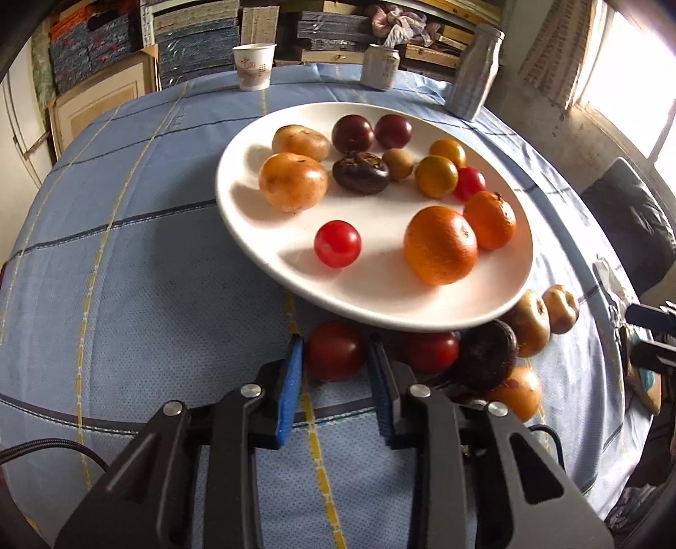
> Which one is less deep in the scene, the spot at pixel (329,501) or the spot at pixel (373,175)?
the spot at pixel (329,501)
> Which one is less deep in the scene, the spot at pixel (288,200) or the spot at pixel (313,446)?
the spot at pixel (313,446)
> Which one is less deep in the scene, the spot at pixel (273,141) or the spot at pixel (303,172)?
the spot at pixel (303,172)
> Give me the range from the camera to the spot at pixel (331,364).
11.6 centimeters
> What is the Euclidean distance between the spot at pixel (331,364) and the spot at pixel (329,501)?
7.6 centimeters
